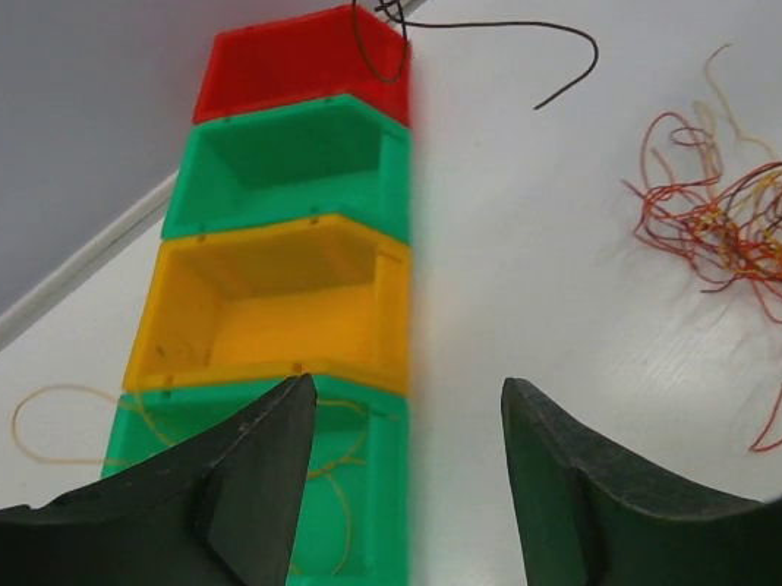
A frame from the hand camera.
Looking at this frame, how far are the fingertips from the adjoining yellow bin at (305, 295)? Use centimeters. A rough figure will do. Answer in a sentence. The adjoining yellow bin sits 33 cm from the gripper's fingertips.
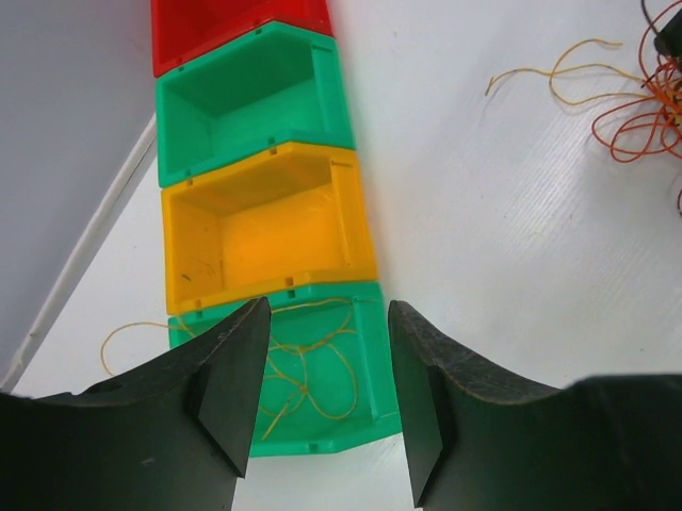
Looking at this frame, how far are the fingertips from the adjoining yellow bin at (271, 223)? Use centimeters. A rough figure will do. Answer in a sentence. The adjoining yellow bin sits 29 cm from the gripper's fingertips.
